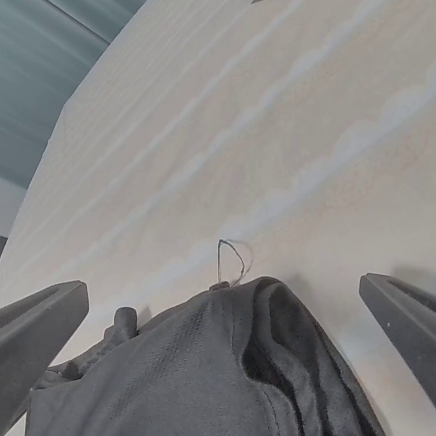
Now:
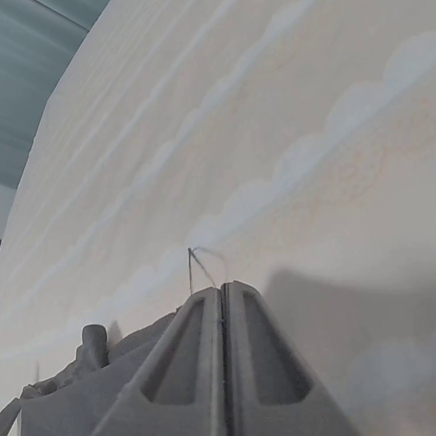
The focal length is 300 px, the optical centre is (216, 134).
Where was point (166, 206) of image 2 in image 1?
[197, 208]
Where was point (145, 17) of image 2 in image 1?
[175, 39]
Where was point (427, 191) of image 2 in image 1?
[403, 201]
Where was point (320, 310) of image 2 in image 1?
[322, 285]
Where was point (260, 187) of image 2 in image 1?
[280, 194]
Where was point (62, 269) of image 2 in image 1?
[84, 262]
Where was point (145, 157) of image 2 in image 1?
[176, 166]
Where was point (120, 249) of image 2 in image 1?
[149, 244]
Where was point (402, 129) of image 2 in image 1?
[389, 156]
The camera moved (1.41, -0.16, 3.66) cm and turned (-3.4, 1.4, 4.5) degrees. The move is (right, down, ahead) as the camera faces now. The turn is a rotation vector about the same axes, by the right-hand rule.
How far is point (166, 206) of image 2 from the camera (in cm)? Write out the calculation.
In image 1: (197, 208)
Lens distortion: small
Without the rotation = (197, 208) rotated by (3.4, -1.4, -4.5) degrees = (195, 191)
Disparity in x = 195 - 166 = 29 px
Pixels from centre = 195 - 216 = -21 px
Depth = (focal length * move right - pixels from centre * move ahead) / disparity = (300 * 1.41 - (-21) * 3.66) / 29 = (423 - (-76.86)) / 29 = 499.86 / 29 = 17.2 cm
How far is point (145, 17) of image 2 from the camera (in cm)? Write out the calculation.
In image 1: (175, 39)
Lens distortion: too large to triangulate
Depth by eye: about 41.3 cm
